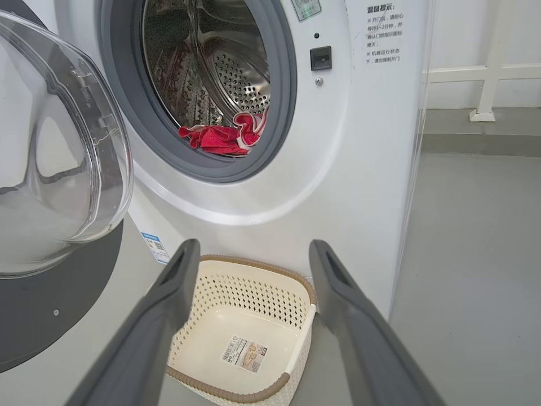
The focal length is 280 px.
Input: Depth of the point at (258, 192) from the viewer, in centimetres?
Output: The point at (258, 192) sits 44.3cm from the camera.
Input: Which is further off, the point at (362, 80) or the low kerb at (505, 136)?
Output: Of the point at (362, 80) and the low kerb at (505, 136), the more remote from the camera is the low kerb at (505, 136).
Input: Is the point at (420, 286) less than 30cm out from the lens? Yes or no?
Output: no
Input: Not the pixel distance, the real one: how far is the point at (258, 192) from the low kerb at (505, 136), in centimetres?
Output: The point at (258, 192) and the low kerb at (505, 136) are 81.9cm apart.
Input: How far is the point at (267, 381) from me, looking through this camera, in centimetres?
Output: Looking through the camera, the point at (267, 381) is about 46.2cm away.
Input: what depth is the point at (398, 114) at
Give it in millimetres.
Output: In this image, the depth of the point at (398, 114) is roughly 276mm.
